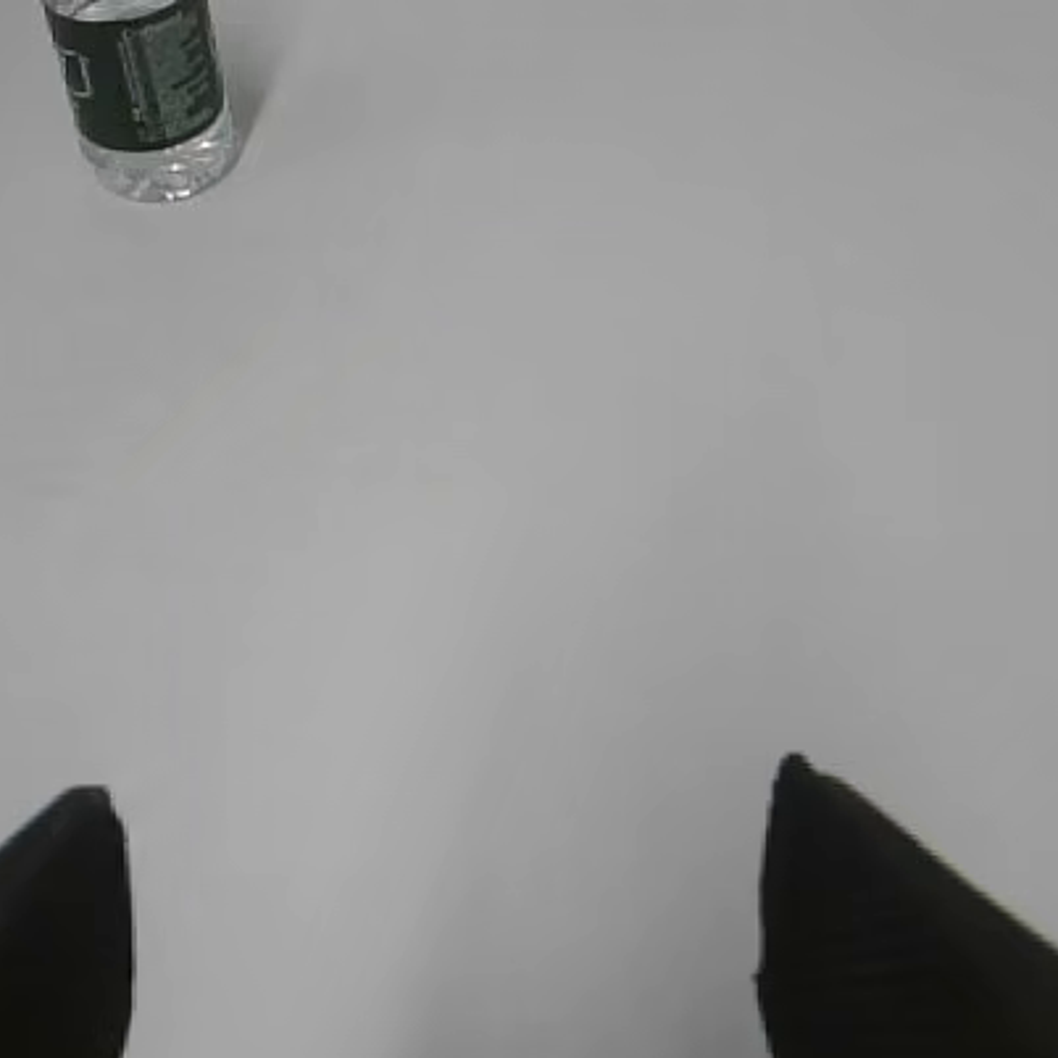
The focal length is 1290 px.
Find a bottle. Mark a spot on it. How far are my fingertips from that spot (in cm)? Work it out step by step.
Where the fingertips would meet: pixel (445, 854), depth ≈ 12.1 cm
Bottle: pixel (140, 59), depth ≈ 47.0 cm
Ahead = object depth - fingertip depth = 47.0 - 12.1 = 34.9 cm
Right of the fingertips ≈ -11.4 cm
Down from the fingertips ≈ -21.5 cm
Total distance = √(ahead² + right² + down²) = √(34.9² + (-11.4)² + (-21.5)²) = 42.5 cm
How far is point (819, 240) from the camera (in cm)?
49.9
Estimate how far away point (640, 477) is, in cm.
43.6
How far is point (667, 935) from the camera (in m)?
0.35
